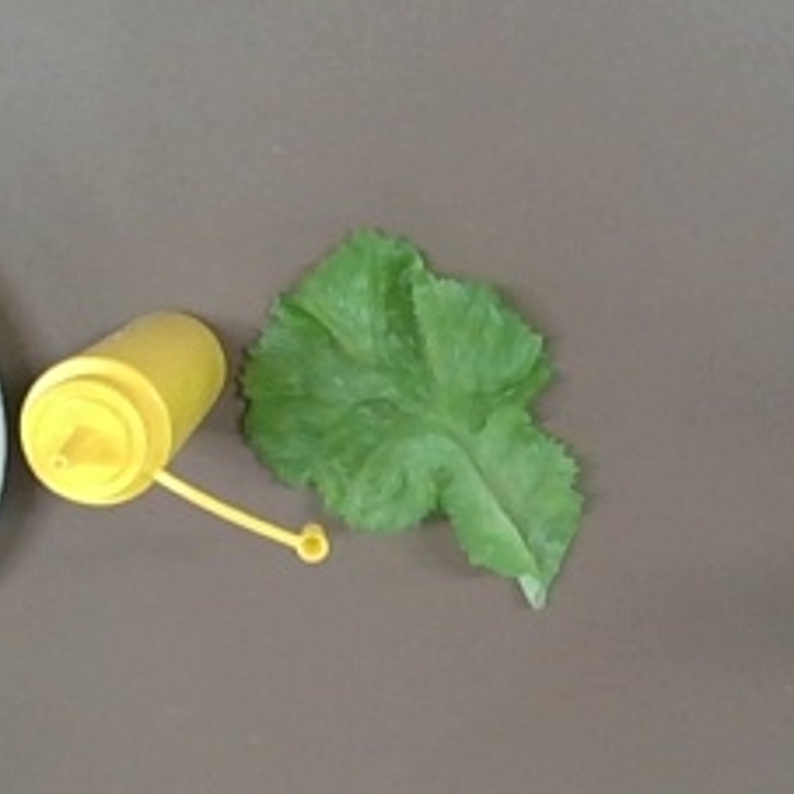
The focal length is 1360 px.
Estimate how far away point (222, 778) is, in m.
0.604
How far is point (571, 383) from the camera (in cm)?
55.9
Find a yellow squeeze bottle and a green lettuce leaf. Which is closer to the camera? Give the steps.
Yellow squeeze bottle: pixel (113, 410), depth ≈ 41.0 cm
Green lettuce leaf: pixel (393, 379), depth ≈ 54.6 cm
Compare the depths: 41.0 < 54.6
Answer: yellow squeeze bottle
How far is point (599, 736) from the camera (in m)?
0.599
